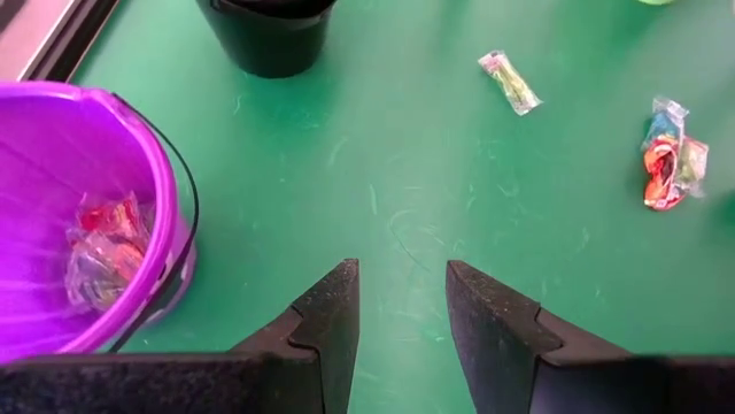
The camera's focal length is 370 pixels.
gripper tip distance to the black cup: 27.7 cm.
